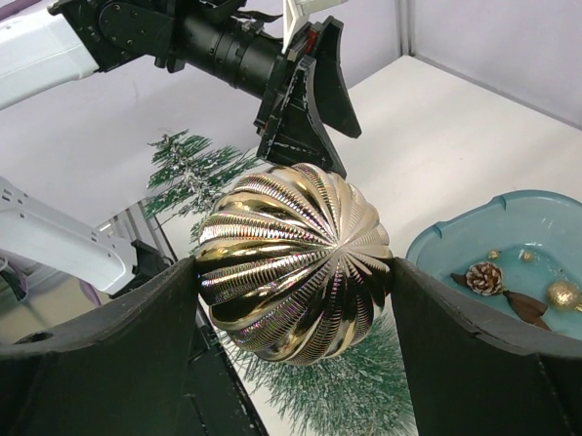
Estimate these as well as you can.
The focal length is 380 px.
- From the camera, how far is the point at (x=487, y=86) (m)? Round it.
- 0.80 m
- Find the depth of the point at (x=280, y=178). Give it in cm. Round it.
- 14 cm
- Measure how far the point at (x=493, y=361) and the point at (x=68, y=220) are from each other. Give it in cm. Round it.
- 50 cm
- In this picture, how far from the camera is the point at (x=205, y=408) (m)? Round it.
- 0.52 m
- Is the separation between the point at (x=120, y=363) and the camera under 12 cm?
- yes
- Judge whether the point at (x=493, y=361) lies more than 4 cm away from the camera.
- yes
